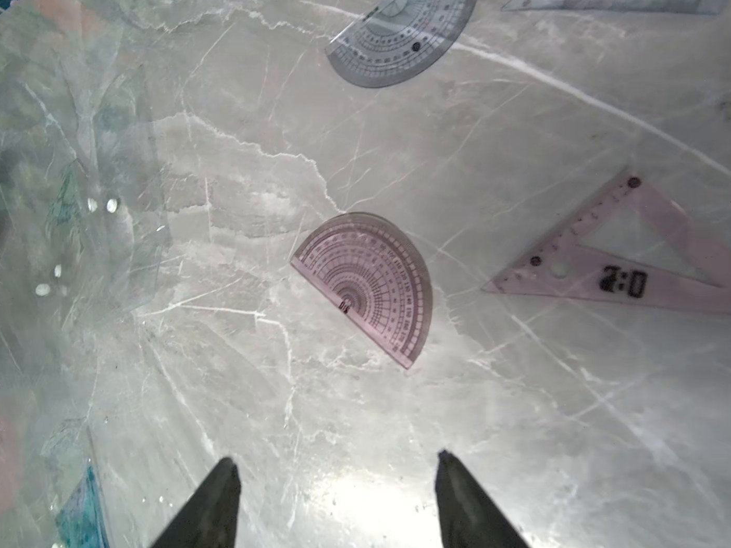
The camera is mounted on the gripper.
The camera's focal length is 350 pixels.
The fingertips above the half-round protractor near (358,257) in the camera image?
No.
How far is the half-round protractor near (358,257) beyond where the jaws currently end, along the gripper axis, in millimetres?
133 millimetres or so.
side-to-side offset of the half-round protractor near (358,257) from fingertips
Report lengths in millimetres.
It comes to 18 millimetres to the right.
